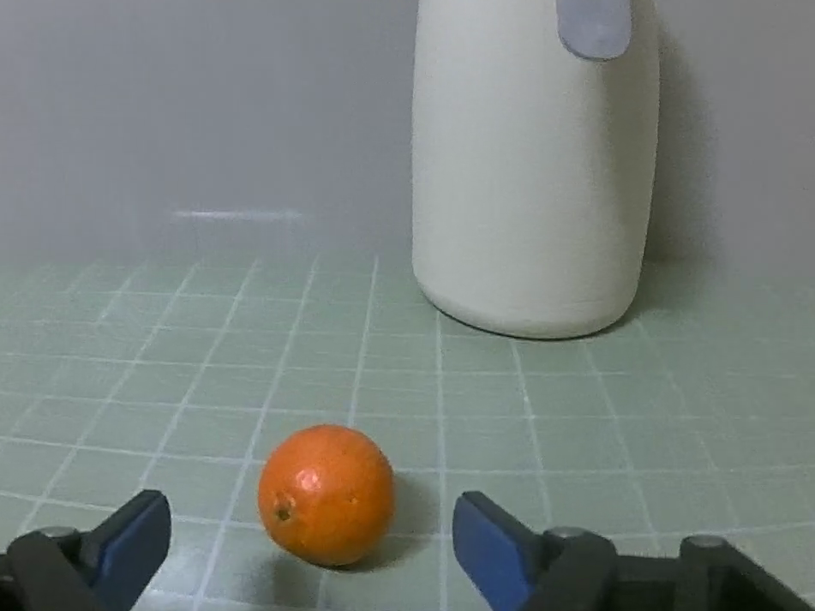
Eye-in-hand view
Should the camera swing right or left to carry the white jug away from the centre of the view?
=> Left
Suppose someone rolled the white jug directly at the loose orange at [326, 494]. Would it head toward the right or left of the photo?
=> Left
